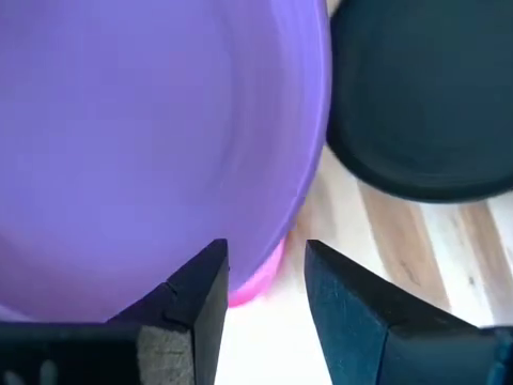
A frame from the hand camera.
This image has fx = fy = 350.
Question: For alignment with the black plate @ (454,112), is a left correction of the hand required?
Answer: No

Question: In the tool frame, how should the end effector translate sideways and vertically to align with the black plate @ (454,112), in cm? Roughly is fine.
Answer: right 15, up 3

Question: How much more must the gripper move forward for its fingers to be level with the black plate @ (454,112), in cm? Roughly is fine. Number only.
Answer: 16

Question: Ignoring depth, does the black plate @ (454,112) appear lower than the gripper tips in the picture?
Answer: No

